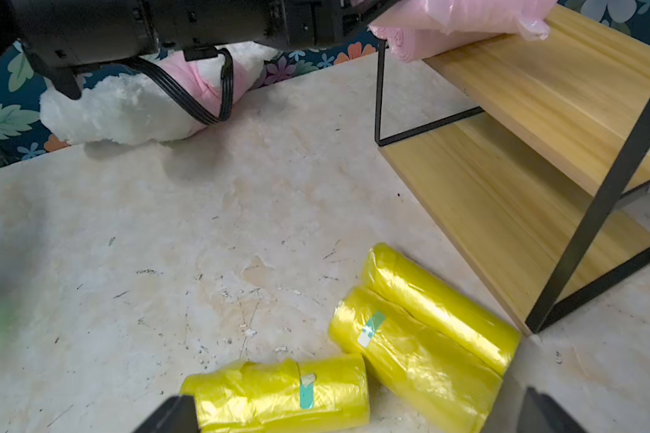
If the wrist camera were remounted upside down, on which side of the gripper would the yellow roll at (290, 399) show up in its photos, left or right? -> Right
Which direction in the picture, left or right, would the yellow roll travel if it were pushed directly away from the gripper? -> Left
